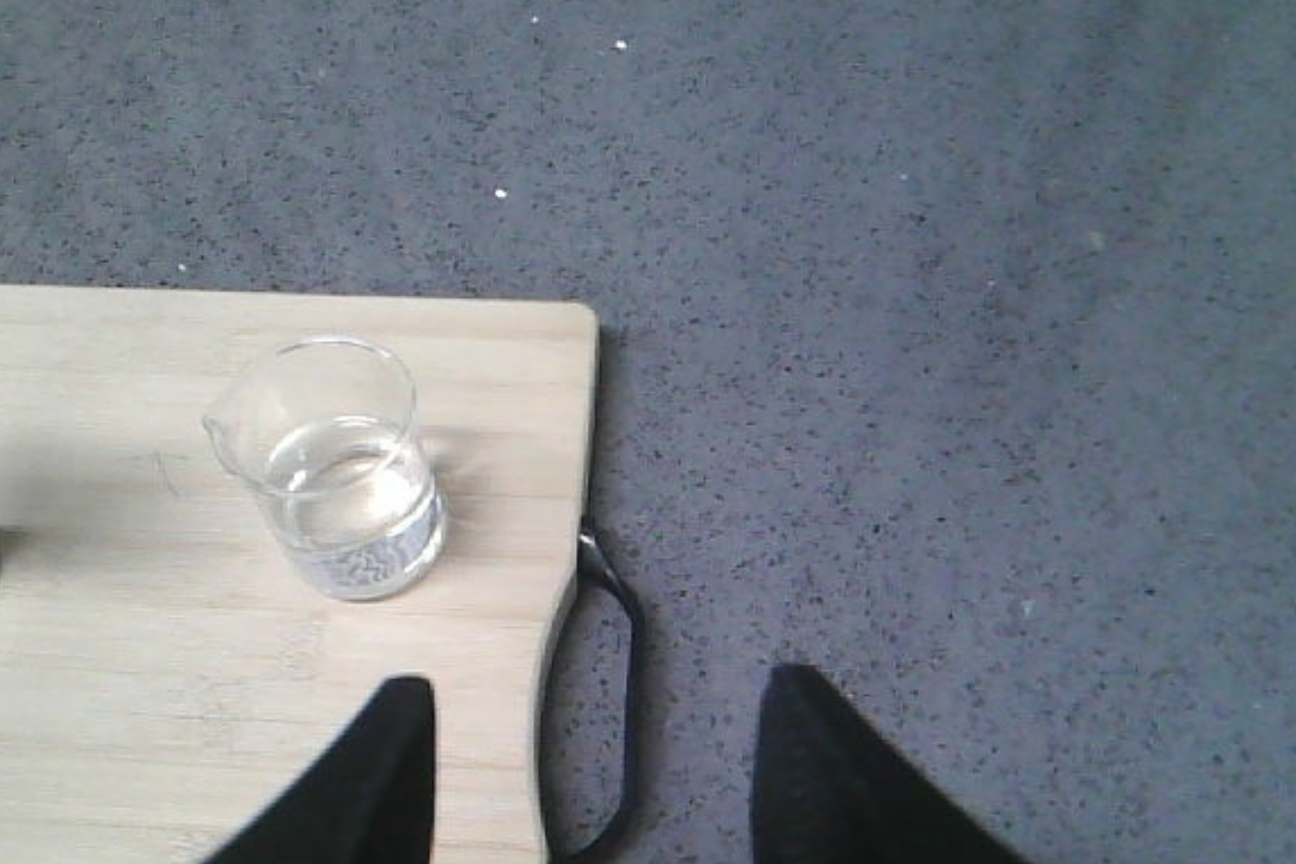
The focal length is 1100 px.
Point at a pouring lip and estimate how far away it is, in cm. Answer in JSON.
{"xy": [236, 467], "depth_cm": 25.9}
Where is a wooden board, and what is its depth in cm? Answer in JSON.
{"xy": [145, 681], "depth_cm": 29.4}
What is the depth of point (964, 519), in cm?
33.5
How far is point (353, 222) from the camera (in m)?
0.421
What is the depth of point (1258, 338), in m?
0.372
